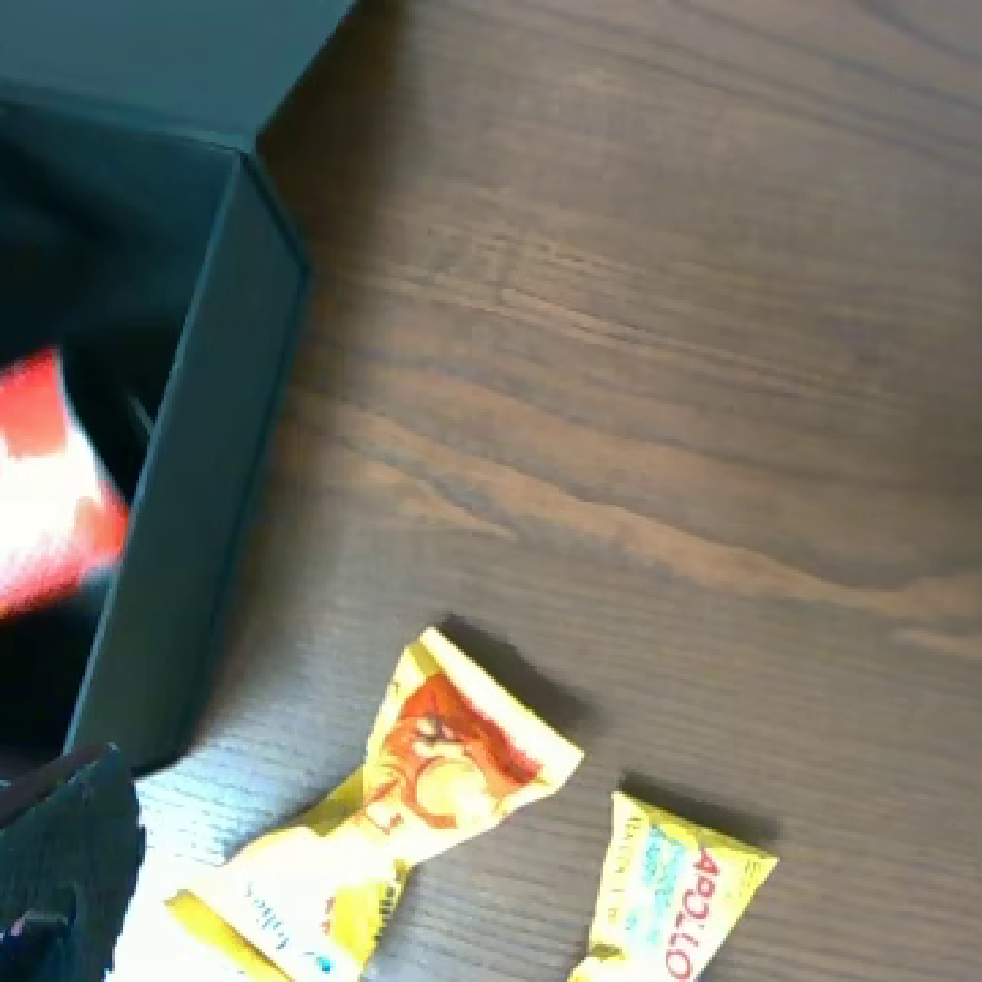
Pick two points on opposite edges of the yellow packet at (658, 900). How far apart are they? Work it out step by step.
True span ≈ 4.2 cm
Endpoints: (600, 887), (736, 919)
Span in the image = √((736 - 600)² + (919 - 887)²) = 140 px
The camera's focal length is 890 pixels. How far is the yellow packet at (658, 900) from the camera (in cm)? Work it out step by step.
Depth = focal length × true span / span in the image = 890 × 4.2 / 140 = 26.7 cm
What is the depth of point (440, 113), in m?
0.34
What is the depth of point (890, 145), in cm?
35.1
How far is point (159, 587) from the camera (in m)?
0.25
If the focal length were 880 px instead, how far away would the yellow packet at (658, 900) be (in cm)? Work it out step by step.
Depth = focal length × true span / span in the image = 880 × 4.2 / 140 = 26.4 cm
